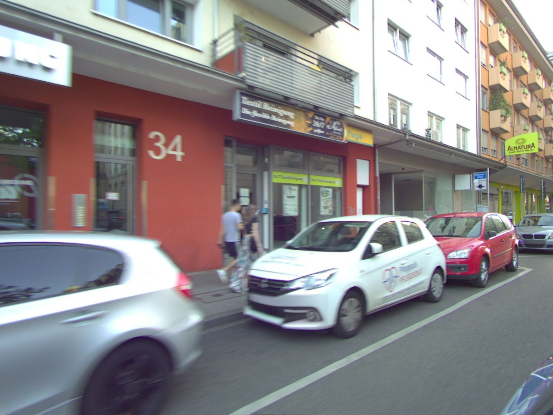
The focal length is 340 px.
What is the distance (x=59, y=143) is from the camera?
601 cm

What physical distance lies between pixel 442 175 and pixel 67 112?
60.6ft

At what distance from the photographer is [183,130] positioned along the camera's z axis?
303 inches

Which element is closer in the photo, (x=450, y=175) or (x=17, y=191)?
(x=17, y=191)

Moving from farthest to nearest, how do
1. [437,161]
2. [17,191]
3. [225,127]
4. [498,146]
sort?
[498,146], [437,161], [225,127], [17,191]

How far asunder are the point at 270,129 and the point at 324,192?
302 centimetres

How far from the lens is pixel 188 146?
7761 millimetres

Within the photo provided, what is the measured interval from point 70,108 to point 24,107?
834mm

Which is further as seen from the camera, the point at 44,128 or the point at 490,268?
the point at 490,268

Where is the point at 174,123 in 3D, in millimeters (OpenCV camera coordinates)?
(-2274, -1796, 7521)

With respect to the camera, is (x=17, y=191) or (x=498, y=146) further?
(x=498, y=146)

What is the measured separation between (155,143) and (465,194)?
20698 mm

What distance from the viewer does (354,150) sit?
12232 mm

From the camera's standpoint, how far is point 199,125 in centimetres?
799

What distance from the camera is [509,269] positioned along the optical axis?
8920 millimetres

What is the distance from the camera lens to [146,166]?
7.08 meters

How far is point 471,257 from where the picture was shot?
7.14m

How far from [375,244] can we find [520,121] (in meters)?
31.2

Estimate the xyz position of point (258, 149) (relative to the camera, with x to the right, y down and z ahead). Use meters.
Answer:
(-0.53, -1.61, 9.86)

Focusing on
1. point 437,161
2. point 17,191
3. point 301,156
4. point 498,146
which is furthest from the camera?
point 498,146

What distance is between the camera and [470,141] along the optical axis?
21.0 meters

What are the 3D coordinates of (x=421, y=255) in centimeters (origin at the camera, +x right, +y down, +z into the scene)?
(230, 73, 551)

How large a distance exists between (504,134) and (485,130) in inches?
141
